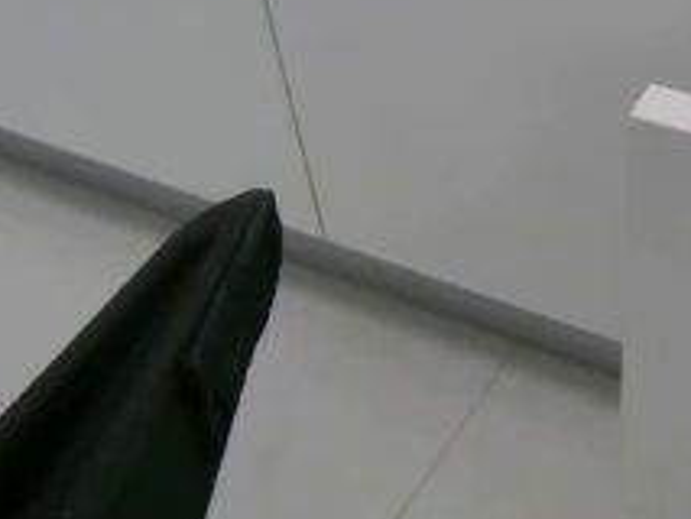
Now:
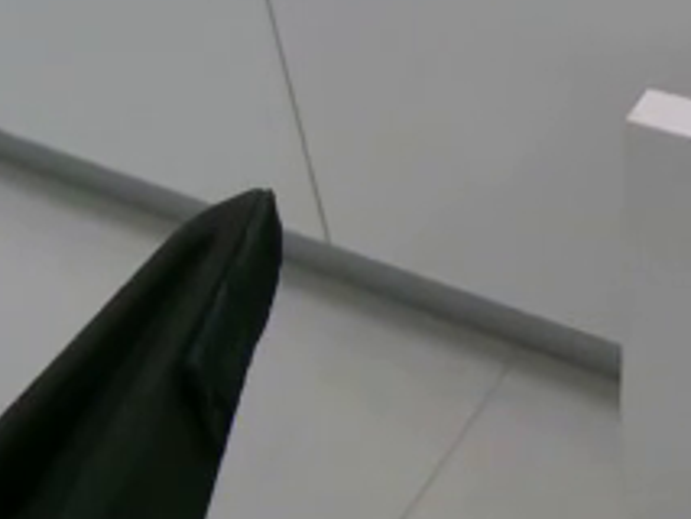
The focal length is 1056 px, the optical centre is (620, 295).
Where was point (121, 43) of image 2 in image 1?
[116, 38]
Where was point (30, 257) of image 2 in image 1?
[25, 253]
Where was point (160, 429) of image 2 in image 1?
on the gripper
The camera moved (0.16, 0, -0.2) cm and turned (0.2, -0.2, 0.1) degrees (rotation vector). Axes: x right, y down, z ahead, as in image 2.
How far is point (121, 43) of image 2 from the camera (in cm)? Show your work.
In image 1: (116, 38)
Lens distortion: small
With the camera's turn undone = (116, 38) rotated by (-0.2, 0.2, -0.1) degrees = (120, 43)
Parallax in x = 120 - 121 = -1 px, too small to triangulate
Estimated depth ≈ 80.2 cm
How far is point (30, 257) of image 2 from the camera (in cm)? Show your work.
In image 1: (25, 253)
Lens distortion: small
With the camera's turn undone = (25, 253) rotated by (-0.2, 0.2, -0.1) degrees = (30, 258)
Parallax in y = 258 - 257 = 1 px, too small to triangulate
Estimated depth ≈ 97.3 cm
